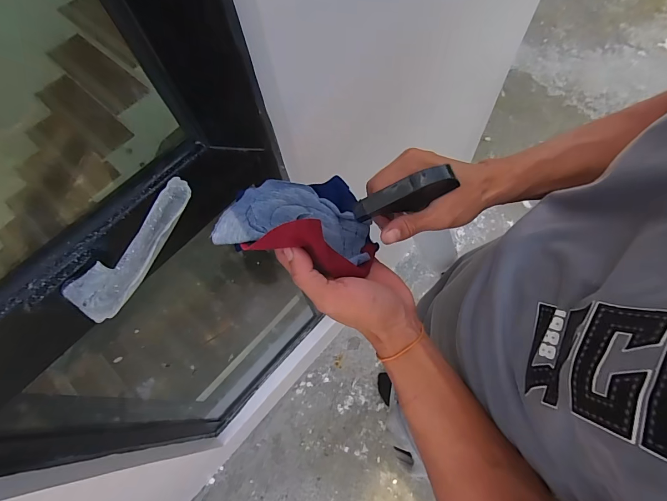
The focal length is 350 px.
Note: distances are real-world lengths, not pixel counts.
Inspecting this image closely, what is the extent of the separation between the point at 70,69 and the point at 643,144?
1.782 feet

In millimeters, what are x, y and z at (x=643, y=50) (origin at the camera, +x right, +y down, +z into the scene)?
(1394, -895, 1578)

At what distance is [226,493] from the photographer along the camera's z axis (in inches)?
41.61

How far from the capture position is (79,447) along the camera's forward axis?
0.51 m

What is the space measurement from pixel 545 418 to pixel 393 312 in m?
0.12

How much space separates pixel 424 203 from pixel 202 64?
0.22 metres

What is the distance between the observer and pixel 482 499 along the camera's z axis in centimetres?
24.7

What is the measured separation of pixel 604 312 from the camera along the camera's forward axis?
7.50 inches

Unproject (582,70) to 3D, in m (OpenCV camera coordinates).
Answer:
(1.127, -0.814, 1.589)

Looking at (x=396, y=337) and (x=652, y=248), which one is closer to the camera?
(x=652, y=248)

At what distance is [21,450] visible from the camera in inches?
16.08

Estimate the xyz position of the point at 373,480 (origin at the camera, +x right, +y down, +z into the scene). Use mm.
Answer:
(119, 688, 1051)

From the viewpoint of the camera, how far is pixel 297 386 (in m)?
1.17

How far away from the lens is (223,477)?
1075mm

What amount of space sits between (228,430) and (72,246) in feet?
2.80

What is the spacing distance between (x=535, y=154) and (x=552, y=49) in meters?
1.79

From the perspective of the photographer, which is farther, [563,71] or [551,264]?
[563,71]

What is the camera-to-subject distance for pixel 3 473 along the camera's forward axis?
412 millimetres

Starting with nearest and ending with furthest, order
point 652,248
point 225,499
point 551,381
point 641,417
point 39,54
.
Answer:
point 641,417, point 652,248, point 551,381, point 39,54, point 225,499

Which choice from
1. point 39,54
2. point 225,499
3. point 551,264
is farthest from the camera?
point 225,499

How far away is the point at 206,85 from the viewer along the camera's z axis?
0.31m

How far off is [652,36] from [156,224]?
229.6 cm

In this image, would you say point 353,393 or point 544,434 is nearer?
point 544,434
